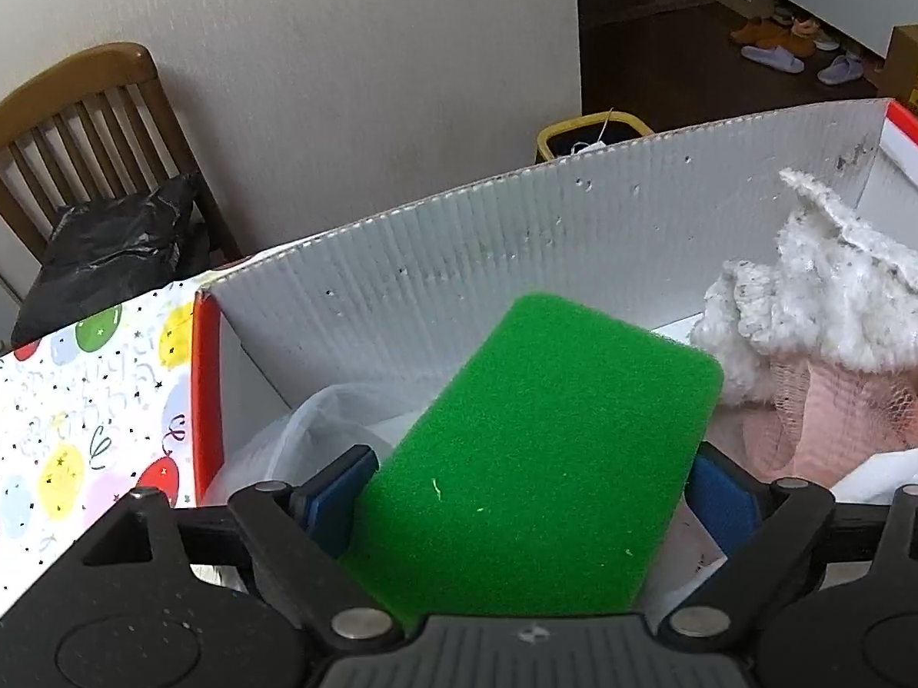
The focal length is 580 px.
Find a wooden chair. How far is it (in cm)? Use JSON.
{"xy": [77, 143], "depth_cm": 73.7}
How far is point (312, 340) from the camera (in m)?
0.197
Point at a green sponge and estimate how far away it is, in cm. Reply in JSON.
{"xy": [546, 458], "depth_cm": 13.4}
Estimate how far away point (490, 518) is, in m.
0.124
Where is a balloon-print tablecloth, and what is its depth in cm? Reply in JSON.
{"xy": [60, 418], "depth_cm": 26.2}
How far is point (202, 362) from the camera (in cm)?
14.9
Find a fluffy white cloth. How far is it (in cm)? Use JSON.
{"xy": [883, 304], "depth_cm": 15.2}
